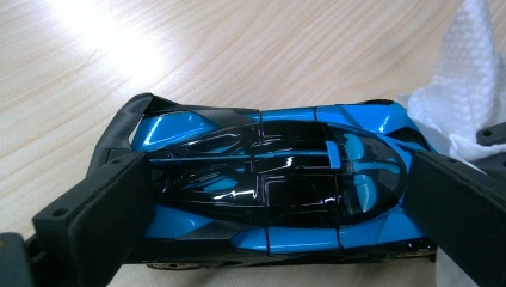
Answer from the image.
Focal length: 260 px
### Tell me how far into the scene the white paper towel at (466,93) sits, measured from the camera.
10.9 centimetres

